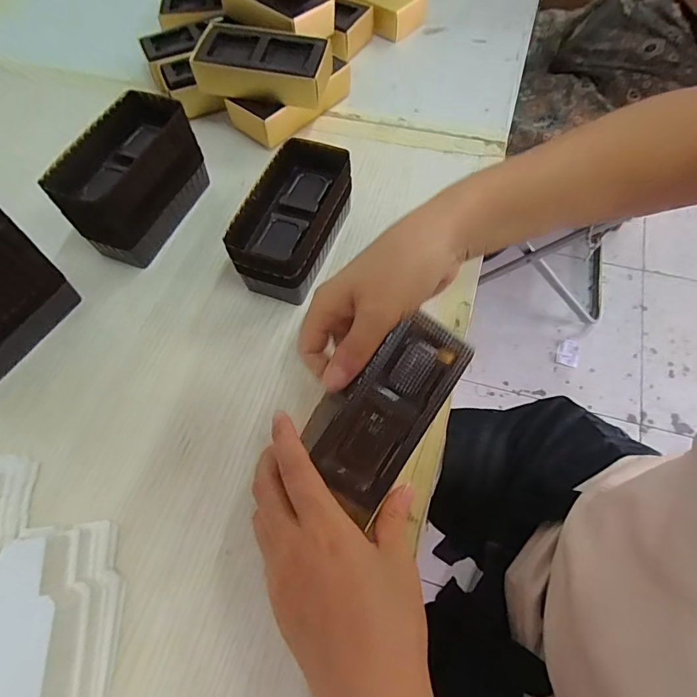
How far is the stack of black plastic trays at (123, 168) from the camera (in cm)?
37.0
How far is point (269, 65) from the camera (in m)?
0.39
